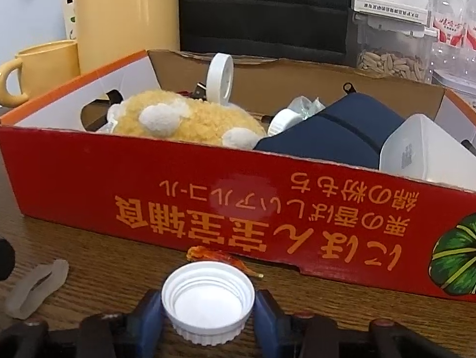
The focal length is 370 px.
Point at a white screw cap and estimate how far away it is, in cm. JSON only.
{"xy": [207, 307], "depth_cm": 13.4}
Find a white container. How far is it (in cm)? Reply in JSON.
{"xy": [434, 155], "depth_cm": 15.1}
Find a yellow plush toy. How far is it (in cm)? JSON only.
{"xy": [182, 118], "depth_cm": 20.5}
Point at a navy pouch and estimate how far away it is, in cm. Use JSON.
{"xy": [335, 134], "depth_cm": 20.0}
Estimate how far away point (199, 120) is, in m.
0.210
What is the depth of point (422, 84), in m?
0.297
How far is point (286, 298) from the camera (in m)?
0.176
